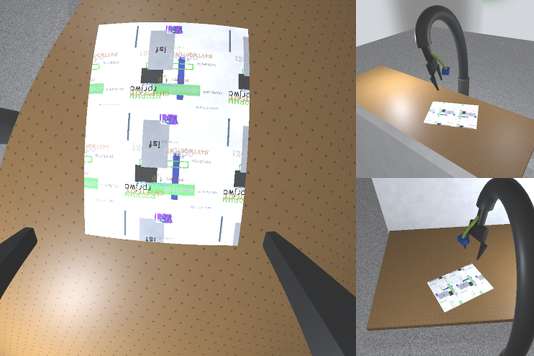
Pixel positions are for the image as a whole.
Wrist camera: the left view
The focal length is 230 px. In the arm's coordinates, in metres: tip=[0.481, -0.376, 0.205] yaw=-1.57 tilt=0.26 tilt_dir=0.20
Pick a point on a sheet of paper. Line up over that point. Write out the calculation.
Sheet of paper: at (168, 133)
Spot straight below the gripper: (170, 177)
Gap right in the picture ≈ -0.003 m
Gap up in the picture ≈ 0.054 m
Picture right, in the arm's axes = (cos(yaw), sin(yaw)) = (cos(-1.57), sin(-1.57)) = (0.001, -1.000)
Picture up, in the arm's axes = (-sin(yaw), cos(yaw)) = (1.000, 0.001)
Move = gap right * picture right + gap up * picture up = -0.003 * (0.001, -1.000) + 0.054 * (1.000, 0.001) = (0.054, 0.003) m
New position = tip + move = (0.481, -0.376) + (0.054, 0.003) = (0.535, -0.373) m
Distance to move = sqrt(0.054^2 + 0.003^2) = 0.054 m
Lined up already (within 0.02 m)? 0.054 >= 0.02, so no
